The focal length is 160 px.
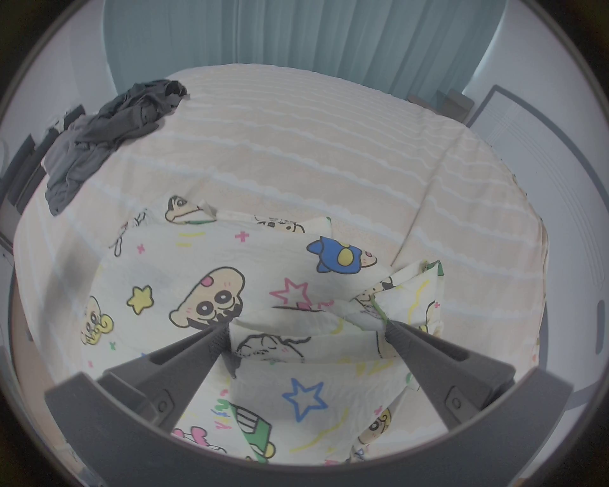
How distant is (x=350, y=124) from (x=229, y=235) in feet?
1.231

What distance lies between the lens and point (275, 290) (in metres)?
0.105

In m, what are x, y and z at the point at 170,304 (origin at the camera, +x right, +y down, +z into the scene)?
(-0.087, 0.039, 0.085)

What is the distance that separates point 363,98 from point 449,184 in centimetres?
49.7

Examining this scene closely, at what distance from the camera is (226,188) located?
0.593 feet

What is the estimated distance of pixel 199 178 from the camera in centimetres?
18.3

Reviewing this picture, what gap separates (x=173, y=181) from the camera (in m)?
0.176

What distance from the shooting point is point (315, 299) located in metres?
0.108

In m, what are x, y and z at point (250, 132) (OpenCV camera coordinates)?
(-0.093, -0.193, 0.244)

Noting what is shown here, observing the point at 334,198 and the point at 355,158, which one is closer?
the point at 334,198

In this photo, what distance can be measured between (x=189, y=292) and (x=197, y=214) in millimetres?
77

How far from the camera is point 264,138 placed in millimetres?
239

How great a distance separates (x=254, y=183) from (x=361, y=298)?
0.565ft

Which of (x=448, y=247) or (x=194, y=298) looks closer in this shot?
(x=194, y=298)

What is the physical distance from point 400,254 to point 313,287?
0.408 feet

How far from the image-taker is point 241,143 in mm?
226

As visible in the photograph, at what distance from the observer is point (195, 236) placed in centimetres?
10.1

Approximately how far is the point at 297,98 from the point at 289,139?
25.5 centimetres

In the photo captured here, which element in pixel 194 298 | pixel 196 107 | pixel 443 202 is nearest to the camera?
pixel 194 298

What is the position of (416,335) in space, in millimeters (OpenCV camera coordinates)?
(56, 45, 65)

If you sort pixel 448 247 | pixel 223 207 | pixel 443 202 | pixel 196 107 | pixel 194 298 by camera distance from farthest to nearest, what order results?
pixel 196 107, pixel 443 202, pixel 448 247, pixel 223 207, pixel 194 298

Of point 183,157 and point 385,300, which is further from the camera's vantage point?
point 183,157

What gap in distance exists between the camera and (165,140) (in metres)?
0.217
